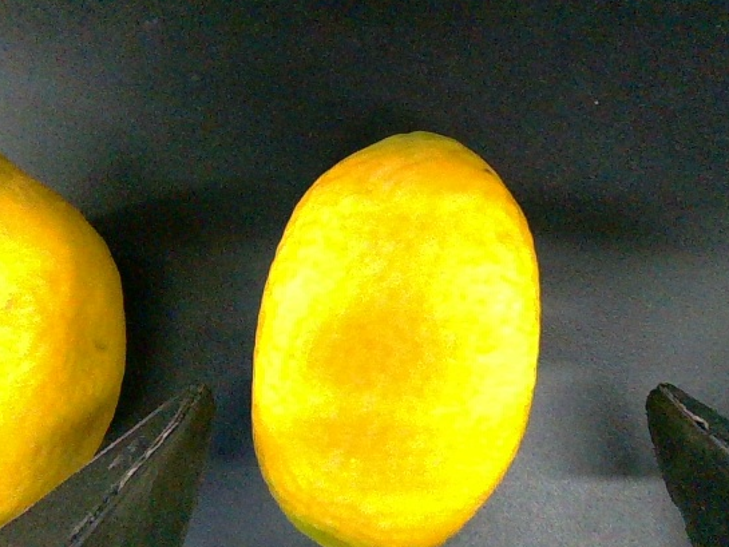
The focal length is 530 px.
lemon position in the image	(396,344)
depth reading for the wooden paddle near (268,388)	not in view
